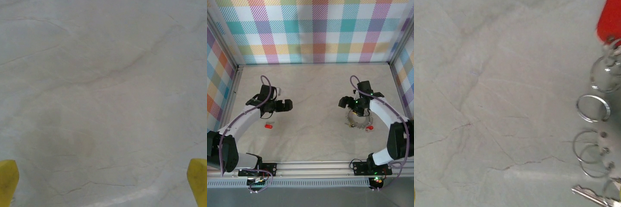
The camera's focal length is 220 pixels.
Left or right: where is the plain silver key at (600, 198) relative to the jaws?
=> right
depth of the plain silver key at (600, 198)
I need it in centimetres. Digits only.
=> 16.8
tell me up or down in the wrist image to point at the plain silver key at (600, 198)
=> down
